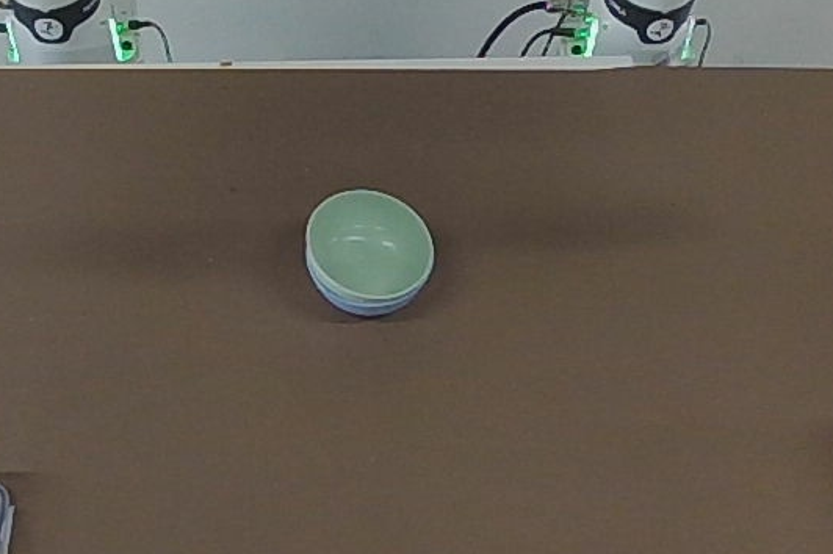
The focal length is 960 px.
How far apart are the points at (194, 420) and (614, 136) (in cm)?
61.7
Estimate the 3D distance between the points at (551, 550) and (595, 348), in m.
0.227
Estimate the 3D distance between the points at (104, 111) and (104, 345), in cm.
34.2
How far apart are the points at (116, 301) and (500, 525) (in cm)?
46.4
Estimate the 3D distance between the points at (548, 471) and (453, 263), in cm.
25.6
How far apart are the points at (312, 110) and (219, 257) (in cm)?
24.7
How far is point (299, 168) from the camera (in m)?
1.151
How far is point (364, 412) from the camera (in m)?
0.966
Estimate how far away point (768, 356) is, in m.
1.010
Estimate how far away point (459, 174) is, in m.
1.148
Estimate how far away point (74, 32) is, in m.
1.304
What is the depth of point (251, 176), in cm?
114.1
